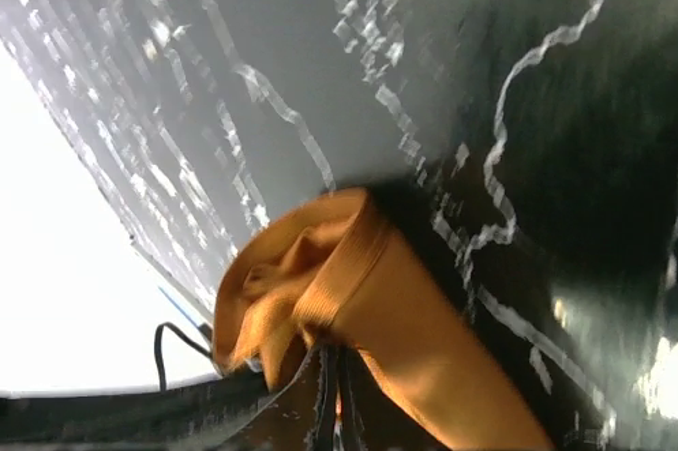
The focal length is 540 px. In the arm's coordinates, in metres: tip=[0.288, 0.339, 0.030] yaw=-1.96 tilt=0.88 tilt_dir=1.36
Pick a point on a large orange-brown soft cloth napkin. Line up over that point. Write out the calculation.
Large orange-brown soft cloth napkin: pixel (330, 275)
Going straight down, the gripper lands at: (396, 306)
Error right in the picture ≈ -0.002 m
Error up in the picture ≈ 0.037 m
Picture right, in the arm's axes = (cos(yaw), sin(yaw)) = (cos(-1.96), sin(-1.96)) = (-0.379, -0.925)
Picture up, in the arm's axes = (-sin(yaw), cos(yaw)) = (0.925, -0.379)
Move = error right × picture right + error up × picture up = -0.002 × (-0.379, -0.925) + 0.037 × (0.925, -0.379) = (0.035, -0.012) m
New position = tip + move = (0.288, 0.339) + (0.035, -0.012) = (0.323, 0.327) m
Length of the move = √(0.035² + (-0.012)²) = 0.037 m
Lined up already (within 0.02 m)? 0.037 ≥ 0.02, so no
